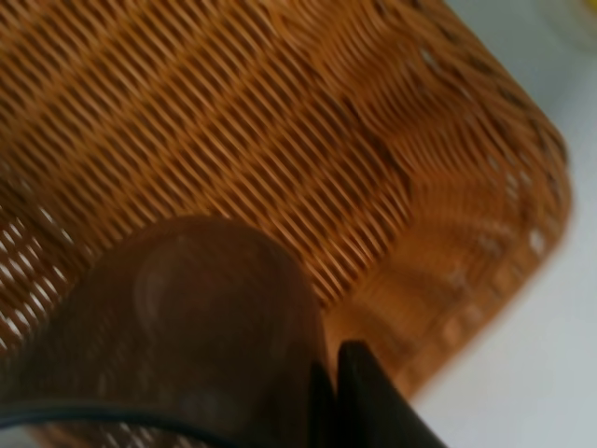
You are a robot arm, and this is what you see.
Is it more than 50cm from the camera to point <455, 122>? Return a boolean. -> false
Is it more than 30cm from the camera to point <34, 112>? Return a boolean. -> false
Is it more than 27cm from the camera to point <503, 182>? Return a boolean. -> false
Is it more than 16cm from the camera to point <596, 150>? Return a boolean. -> true
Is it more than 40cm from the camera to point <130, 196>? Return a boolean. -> false
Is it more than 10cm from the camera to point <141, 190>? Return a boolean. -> true
